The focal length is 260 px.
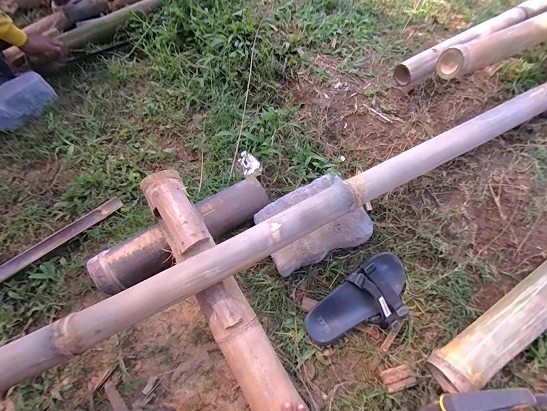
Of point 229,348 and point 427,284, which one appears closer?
point 229,348

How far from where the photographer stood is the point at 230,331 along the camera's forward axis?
0.499m

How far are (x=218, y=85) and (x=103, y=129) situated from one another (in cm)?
40.5

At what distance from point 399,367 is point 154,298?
0.531m

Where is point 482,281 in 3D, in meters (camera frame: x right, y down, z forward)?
(0.466, 0.170, 0.589)

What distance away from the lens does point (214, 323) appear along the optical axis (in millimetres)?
506

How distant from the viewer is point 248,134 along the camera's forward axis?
0.819 m

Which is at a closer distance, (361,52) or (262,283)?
(262,283)

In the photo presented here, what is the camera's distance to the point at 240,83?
910mm

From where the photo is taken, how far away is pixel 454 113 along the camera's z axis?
2.434 feet

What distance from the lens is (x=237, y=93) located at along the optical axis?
0.901 metres

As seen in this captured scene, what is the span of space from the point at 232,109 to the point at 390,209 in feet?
1.899

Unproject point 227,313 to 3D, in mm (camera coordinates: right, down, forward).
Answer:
(-88, 203, 499)

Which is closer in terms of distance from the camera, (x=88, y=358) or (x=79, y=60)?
(x=88, y=358)

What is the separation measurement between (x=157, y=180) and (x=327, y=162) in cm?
44.3

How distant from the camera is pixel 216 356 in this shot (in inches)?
23.59

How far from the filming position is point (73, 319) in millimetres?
439

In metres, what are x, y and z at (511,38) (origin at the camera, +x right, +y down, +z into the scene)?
(0.546, -0.384, 0.607)

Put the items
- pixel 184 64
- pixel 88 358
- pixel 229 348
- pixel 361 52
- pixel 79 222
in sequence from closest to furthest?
pixel 229 348 → pixel 88 358 → pixel 79 222 → pixel 361 52 → pixel 184 64

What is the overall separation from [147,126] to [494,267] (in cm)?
103.9

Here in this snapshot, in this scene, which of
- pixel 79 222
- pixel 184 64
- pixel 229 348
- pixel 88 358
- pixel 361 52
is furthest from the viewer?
pixel 184 64

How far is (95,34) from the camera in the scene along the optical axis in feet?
3.362

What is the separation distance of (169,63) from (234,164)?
0.506m
